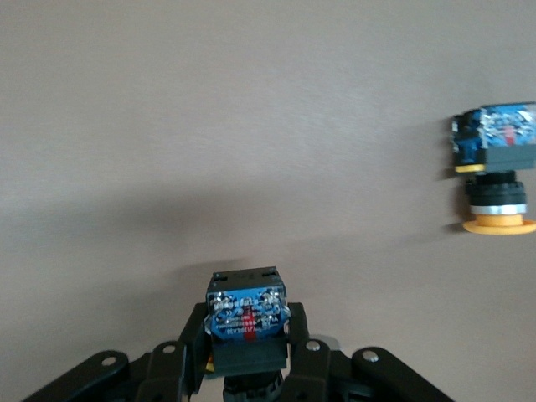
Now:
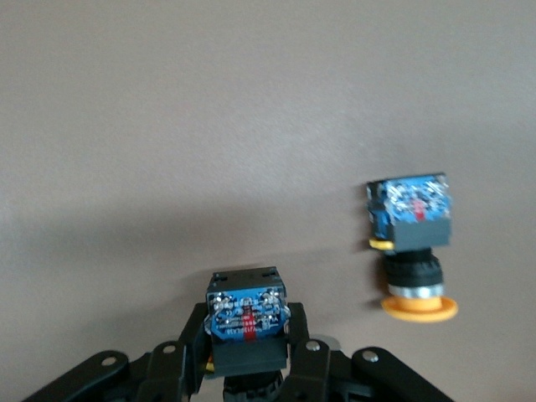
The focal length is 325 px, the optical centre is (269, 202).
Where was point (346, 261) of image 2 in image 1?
[431, 188]
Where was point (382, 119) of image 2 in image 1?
[470, 57]
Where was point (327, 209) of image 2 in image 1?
[417, 140]
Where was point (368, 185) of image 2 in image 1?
[454, 118]
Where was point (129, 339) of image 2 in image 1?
[240, 250]
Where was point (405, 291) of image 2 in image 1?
[492, 209]
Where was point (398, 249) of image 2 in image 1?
[488, 170]
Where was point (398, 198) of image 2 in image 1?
[490, 125]
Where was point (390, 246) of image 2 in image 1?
[480, 168]
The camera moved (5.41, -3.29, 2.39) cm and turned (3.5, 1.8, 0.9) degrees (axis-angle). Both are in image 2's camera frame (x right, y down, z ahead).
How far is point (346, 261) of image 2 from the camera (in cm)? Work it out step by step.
Match in image 1: (431, 188)
Lens distortion: small
With the camera's turn undone = (431, 188) rotated by (-3.5, -1.8, -0.9) degrees = (418, 206)
Shift in x = 418 − 346 = 72 px
Pixels from centre = 418 − 269 = 149 px
Depth = (focal length × move right − pixels from centre × move ahead) ÷ shift = (325 × 5.41 − 149 × 2.39) ÷ 72 = (1758.25 − 356.11) ÷ 72 = 1402.14 ÷ 72 = 19.5 cm
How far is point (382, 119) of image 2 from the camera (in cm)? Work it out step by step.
Match in image 1: (470, 57)
Lens distortion: small
With the camera's turn undone = (470, 57) rotated by (-3.5, -1.8, -0.9) degrees = (449, 80)
Shift in x = 449 − 382 = 67 px
Pixels from centre = 449 − 269 = 180 px
Depth = (focal length × move right − pixels from centre × move ahead) ÷ shift = (325 × 5.41 − 180 × 2.39) ÷ 67 = (1758.25 − 430.2) ÷ 67 = 1328.05 ÷ 67 = 19.8 cm
